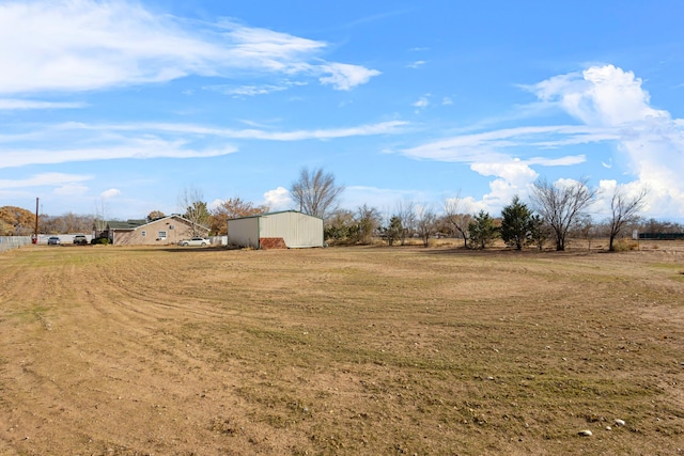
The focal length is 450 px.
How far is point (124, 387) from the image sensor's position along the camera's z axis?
5617 mm

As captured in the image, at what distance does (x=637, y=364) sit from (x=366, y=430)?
4.52m

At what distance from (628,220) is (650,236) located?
115 ft

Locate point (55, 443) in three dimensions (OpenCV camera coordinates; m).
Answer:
(-2.65, 1.99, 4.14)

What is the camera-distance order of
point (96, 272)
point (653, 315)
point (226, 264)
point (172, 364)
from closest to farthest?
1. point (172, 364)
2. point (653, 315)
3. point (96, 272)
4. point (226, 264)

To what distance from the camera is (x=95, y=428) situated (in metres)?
4.44

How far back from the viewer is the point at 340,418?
4742mm

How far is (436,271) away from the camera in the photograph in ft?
65.4

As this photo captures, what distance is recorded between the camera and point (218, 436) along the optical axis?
14.2 ft

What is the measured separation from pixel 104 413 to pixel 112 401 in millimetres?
371

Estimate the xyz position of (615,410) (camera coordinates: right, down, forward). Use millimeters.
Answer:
(2970, 1988, 4871)

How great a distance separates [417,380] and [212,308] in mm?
6962

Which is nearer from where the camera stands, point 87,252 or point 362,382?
point 362,382

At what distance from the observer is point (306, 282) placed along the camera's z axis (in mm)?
16344

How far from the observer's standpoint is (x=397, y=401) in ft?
17.0

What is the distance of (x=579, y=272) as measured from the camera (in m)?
19.5

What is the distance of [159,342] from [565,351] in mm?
6821

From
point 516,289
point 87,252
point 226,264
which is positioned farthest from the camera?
point 87,252

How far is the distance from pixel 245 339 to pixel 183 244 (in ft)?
169

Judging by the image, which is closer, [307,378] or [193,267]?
[307,378]

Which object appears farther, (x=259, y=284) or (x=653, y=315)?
(x=259, y=284)

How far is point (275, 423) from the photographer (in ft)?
15.1

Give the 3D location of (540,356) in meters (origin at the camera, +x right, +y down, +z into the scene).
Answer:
(3.05, 1.98, 6.90)
